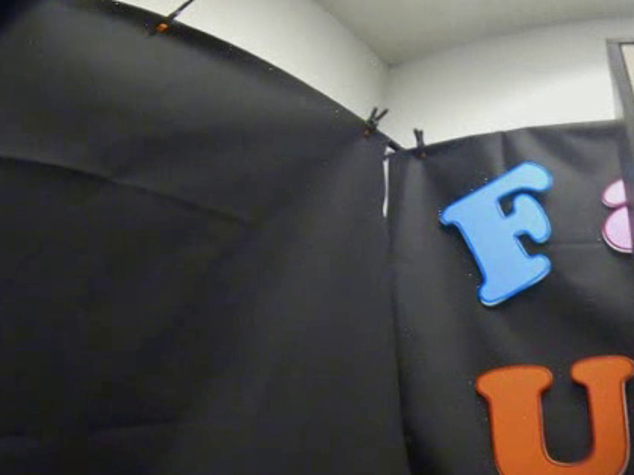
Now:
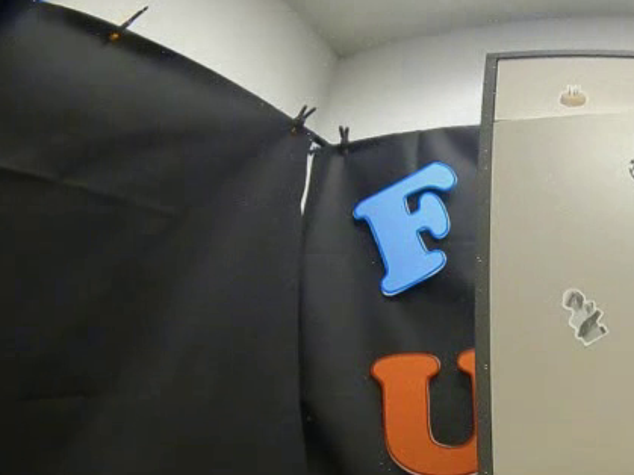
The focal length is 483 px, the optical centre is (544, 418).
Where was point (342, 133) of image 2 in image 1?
[417, 136]
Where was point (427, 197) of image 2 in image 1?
[522, 199]
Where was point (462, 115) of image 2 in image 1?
[541, 116]
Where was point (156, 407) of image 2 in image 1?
[242, 432]
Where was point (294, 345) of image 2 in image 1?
[390, 361]
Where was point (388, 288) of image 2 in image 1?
[487, 297]
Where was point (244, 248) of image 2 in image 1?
[328, 257]
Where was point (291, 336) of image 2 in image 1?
[386, 351]
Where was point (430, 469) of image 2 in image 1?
out of view
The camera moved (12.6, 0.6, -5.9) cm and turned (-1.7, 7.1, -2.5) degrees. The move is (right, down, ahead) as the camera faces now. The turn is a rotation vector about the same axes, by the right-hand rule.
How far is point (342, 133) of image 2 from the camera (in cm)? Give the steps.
Same point in image 1: (417, 136)
Lens distortion: too large to triangulate
Depth by eye ~ 97.6 cm
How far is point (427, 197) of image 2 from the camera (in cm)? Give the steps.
Same point in image 1: (522, 199)
Lens distortion: too large to triangulate
Depth by eye ~ 99.1 cm
